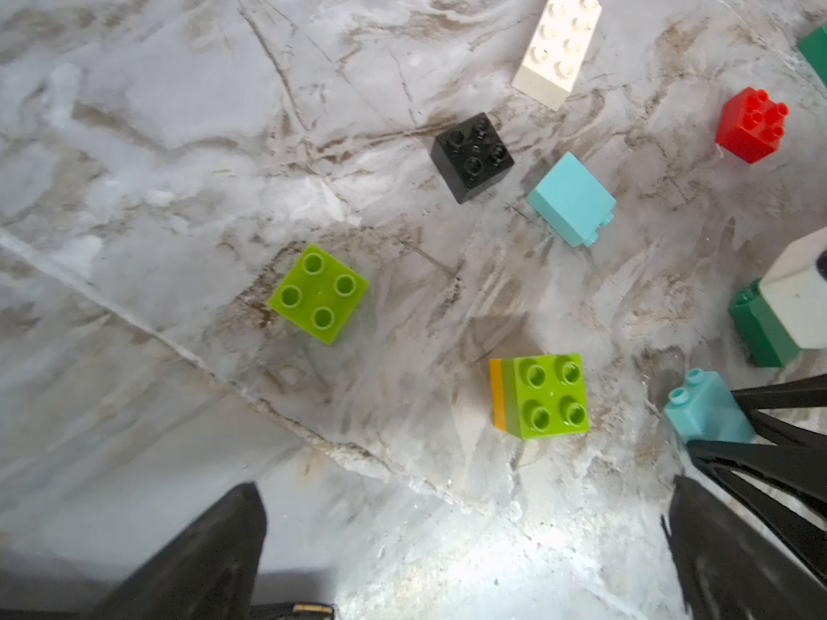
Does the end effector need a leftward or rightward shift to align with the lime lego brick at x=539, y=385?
right

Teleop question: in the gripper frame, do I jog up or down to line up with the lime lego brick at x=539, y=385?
down

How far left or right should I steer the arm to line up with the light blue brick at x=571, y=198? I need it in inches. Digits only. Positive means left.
-2.3

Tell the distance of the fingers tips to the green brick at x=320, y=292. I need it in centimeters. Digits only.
11.3

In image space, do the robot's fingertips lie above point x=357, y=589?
yes

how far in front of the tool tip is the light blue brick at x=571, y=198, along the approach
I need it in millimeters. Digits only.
153

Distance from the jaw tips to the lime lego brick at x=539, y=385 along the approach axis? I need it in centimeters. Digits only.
7.0

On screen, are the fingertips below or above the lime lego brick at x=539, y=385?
below

